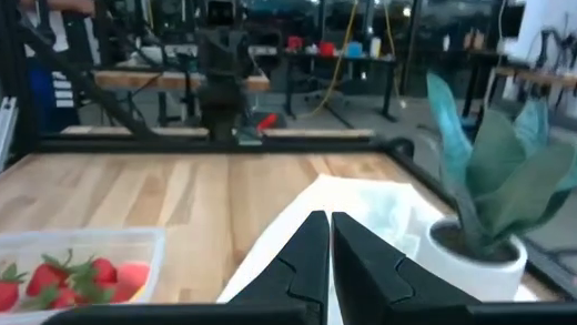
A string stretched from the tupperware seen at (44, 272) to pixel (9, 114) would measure 46 cm.
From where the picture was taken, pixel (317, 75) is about 455 cm away.
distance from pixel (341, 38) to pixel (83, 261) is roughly 425 cm
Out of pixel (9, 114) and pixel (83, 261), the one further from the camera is pixel (9, 114).
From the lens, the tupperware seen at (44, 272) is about 34 cm away.
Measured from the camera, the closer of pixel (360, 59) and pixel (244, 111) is pixel (244, 111).
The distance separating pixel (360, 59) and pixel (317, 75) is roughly 76 cm.
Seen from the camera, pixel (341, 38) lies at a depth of 424 cm.
